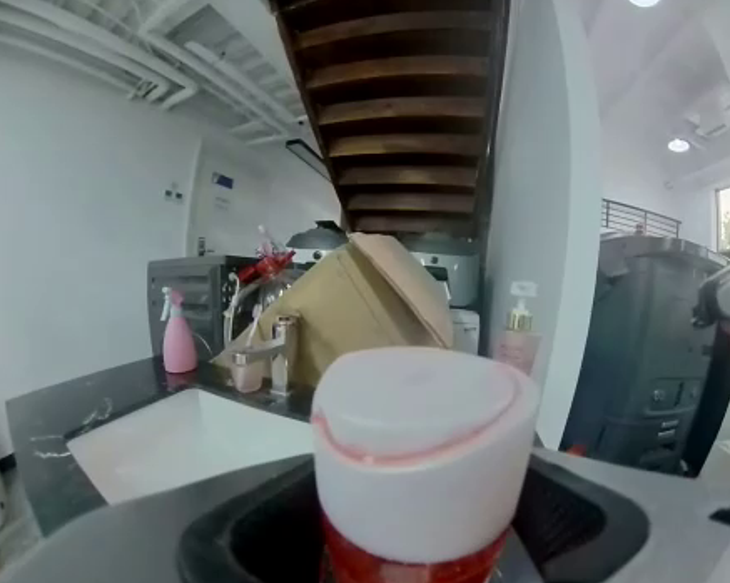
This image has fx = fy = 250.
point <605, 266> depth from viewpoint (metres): 0.59
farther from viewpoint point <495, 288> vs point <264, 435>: point <495, 288>
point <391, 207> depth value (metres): 2.35
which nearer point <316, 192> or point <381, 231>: point <381, 231>
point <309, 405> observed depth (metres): 0.47
